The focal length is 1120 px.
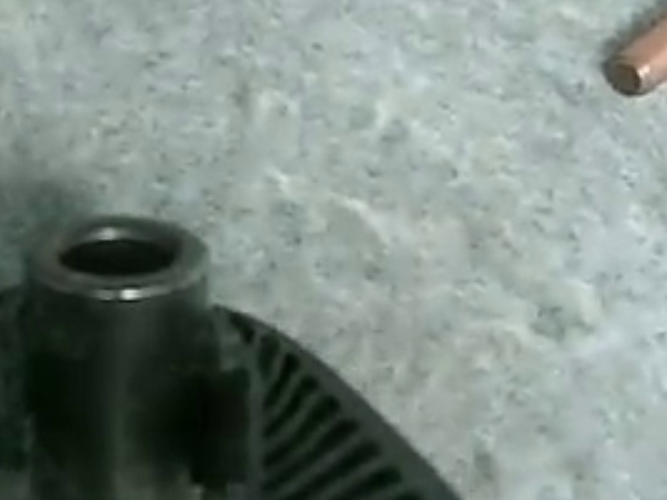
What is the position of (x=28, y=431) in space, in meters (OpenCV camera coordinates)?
(-0.031, 0.019, 0.116)

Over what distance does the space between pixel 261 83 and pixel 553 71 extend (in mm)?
63

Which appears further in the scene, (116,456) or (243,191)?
(243,191)

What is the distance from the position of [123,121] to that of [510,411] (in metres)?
0.075

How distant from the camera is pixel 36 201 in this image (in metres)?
0.164

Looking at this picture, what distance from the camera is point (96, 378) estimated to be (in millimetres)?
111

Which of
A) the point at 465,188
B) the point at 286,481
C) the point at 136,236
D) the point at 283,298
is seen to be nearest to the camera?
the point at 286,481

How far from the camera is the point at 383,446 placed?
107 millimetres

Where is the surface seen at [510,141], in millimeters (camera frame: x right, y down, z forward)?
(32, -20, 209)

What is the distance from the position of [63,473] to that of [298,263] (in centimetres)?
7.0

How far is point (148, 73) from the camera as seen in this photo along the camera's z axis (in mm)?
183

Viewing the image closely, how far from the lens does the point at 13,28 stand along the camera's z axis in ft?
0.577

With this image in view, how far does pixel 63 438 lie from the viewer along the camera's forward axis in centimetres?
11.4

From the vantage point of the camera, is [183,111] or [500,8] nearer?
[183,111]

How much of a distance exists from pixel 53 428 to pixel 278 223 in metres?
0.072

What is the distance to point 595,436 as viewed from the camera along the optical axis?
0.187 m

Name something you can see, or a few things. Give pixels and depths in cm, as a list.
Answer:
- black sleeve (113,451): 11.4 cm

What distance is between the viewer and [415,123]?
0.202 m
